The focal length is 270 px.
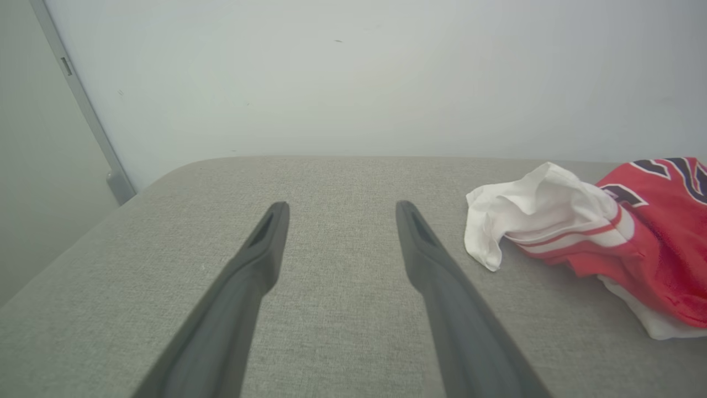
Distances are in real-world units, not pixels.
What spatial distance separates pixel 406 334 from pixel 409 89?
47.1 cm

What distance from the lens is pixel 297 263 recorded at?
0.24m

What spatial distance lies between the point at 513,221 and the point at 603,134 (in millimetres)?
532

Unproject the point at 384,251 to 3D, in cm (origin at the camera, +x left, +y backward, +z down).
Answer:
(-3.2, -24.9, 5.5)

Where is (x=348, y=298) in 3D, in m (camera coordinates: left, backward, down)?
(0.001, -0.211, 0.083)

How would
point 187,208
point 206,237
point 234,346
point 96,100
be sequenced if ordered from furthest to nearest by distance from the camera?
1. point 96,100
2. point 187,208
3. point 206,237
4. point 234,346

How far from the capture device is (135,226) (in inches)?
12.31

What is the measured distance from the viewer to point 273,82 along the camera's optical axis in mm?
559

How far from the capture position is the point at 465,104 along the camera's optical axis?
539mm

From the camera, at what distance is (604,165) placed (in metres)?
0.39

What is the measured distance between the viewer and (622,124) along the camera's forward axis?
0.52m

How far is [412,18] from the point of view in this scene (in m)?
0.47

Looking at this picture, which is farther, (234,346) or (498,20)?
(498,20)

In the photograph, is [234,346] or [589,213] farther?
[589,213]

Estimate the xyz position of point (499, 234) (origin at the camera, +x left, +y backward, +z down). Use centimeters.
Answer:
(-12.7, -22.7, 3.6)

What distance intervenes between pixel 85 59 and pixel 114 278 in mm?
622

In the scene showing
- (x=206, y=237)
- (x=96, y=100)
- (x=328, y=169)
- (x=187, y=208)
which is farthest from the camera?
(x=96, y=100)

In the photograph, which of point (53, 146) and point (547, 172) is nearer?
point (547, 172)

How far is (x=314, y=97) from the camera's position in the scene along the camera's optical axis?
568 mm

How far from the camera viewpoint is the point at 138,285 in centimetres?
23.4

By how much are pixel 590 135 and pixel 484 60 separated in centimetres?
28.6

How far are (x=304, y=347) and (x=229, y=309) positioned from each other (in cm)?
14.3
